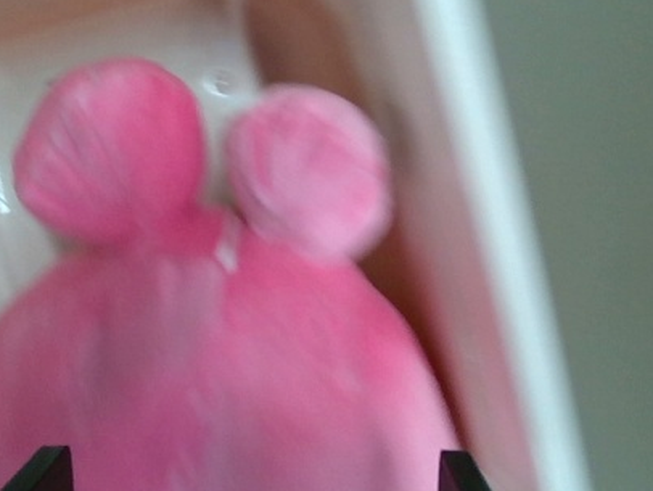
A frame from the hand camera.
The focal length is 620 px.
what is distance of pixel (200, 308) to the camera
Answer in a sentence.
The camera sees pixel (200, 308) at a depth of 19.9 centimetres.

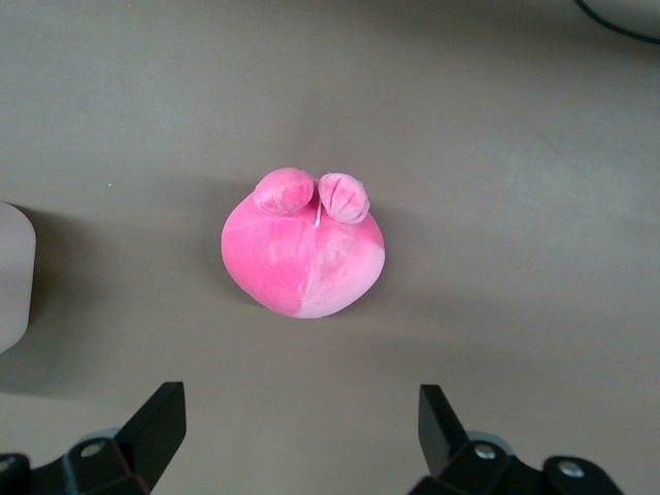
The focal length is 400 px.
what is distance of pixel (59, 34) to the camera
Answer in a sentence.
The camera sees pixel (59, 34) at a depth of 48.3 centimetres.

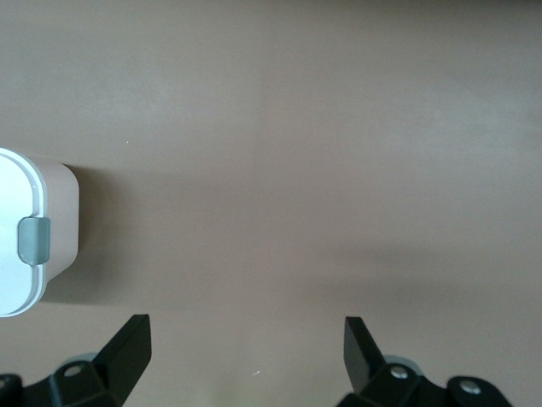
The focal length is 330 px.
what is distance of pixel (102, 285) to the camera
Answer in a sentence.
The camera sees pixel (102, 285) at a depth of 61.4 centimetres.

